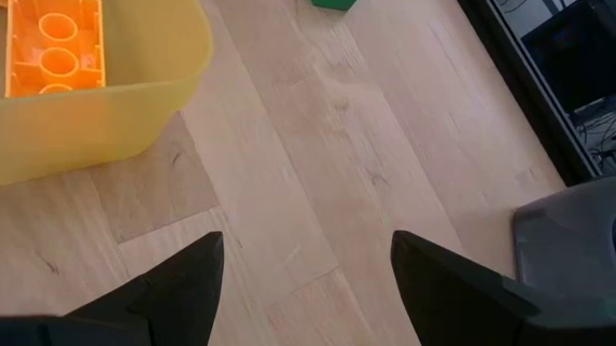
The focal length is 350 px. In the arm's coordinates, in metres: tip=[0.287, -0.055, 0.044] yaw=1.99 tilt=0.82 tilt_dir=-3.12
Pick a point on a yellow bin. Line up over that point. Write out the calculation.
Yellow bin: at (2, 140)
Where the gripper would land: (250, 267)
Error right in the image ~ -0.087 m
Error up in the image ~ 0.021 m
Image right, in the arm's axes = (cos(yaw), sin(yaw)) = (cos(1.99), sin(1.99)) = (-0.407, 0.913)
Image up, in the arm's axes = (-sin(yaw), cos(yaw)) = (-0.913, -0.407)
Move = error right * image right + error up * image up = -0.087 * (-0.407, 0.913) + 0.021 * (-0.913, -0.407) = (0.016, -0.088) m
New position = tip + move = (0.287, -0.055) + (0.016, -0.088) = (0.303, -0.143) m
Length of the move = sqrt(0.016**2 + (-0.088)**2) = 0.089 m
Already lined up (within 0.02 m)? 0.089 >= 0.02, so no
